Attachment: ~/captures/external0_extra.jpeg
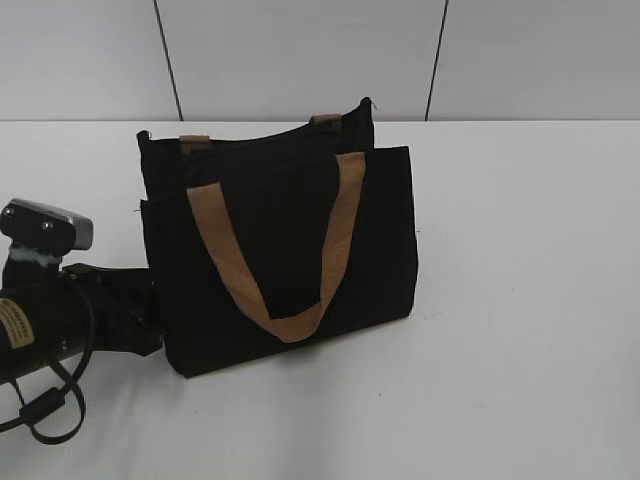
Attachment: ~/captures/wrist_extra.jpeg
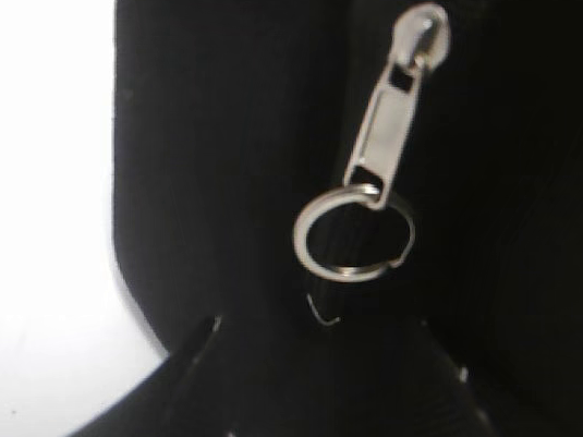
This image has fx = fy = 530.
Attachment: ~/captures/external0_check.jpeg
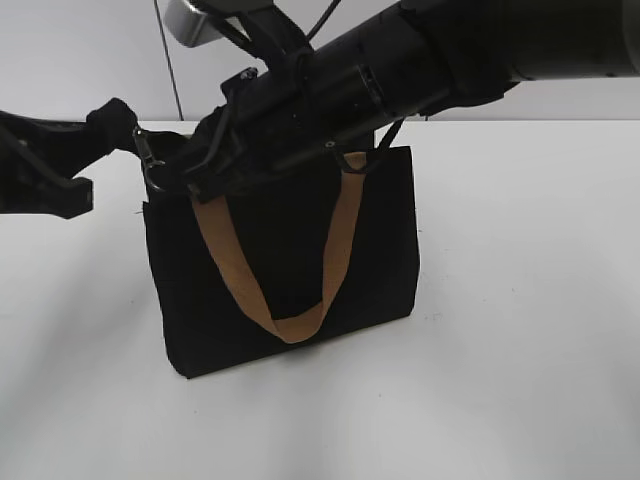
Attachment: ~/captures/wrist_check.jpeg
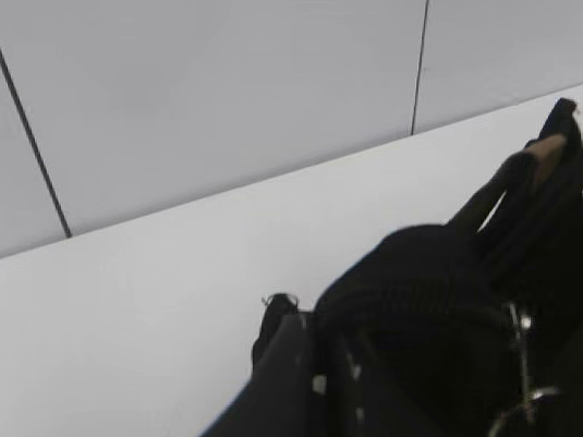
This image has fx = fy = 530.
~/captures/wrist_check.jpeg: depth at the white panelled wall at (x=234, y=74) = 0.513 m
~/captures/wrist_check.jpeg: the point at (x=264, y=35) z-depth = 0.504 m
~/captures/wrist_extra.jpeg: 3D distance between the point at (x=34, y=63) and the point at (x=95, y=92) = 0.039 m
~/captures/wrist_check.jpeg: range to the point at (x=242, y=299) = 0.452 m
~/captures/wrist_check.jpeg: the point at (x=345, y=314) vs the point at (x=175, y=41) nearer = the point at (x=345, y=314)
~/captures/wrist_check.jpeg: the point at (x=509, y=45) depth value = 0.652 m
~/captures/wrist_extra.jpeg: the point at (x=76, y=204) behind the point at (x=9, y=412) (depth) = 0.058 m
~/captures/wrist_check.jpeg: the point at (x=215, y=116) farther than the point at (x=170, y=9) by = 0.076 m
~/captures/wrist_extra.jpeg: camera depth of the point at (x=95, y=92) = 0.278 m
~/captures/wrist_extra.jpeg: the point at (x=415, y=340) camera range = 0.107 m
